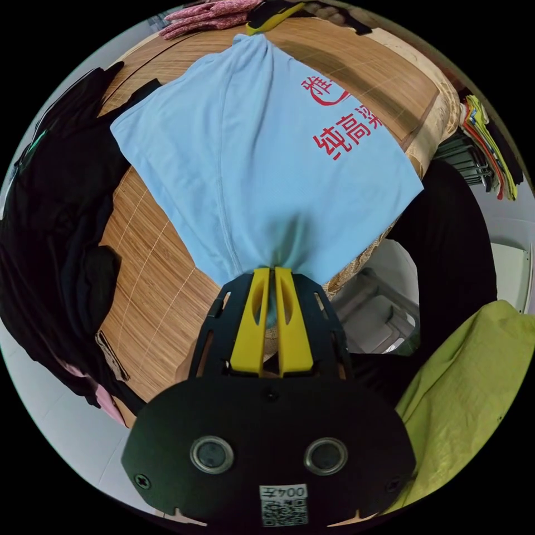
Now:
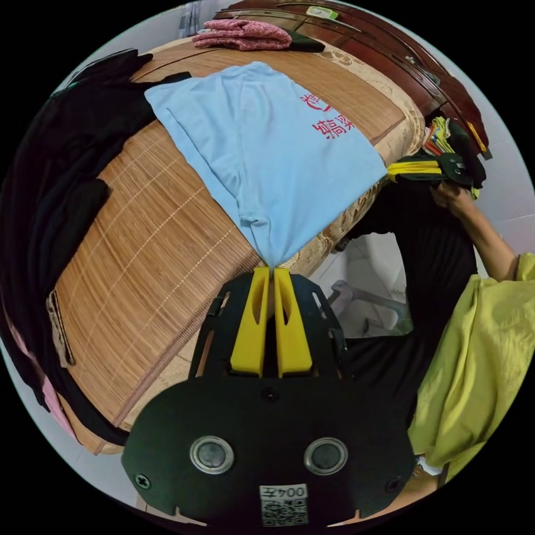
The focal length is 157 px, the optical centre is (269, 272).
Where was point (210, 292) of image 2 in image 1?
hidden
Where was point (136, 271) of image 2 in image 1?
[166, 331]
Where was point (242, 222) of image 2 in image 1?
hidden
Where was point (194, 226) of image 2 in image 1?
[202, 299]
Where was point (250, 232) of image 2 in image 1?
hidden
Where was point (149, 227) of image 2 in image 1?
[165, 298]
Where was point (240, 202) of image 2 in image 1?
hidden
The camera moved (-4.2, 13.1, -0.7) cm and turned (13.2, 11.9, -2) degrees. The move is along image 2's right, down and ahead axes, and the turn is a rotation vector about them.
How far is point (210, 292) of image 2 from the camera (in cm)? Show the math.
Same point in image 1: hidden, so can't triangulate
Depth by eye ≈ 17.2 cm
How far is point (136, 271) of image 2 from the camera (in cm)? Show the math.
Same point in image 1: (166, 331)
Lens distortion: too large to triangulate
Depth by eye ≈ 15.4 cm
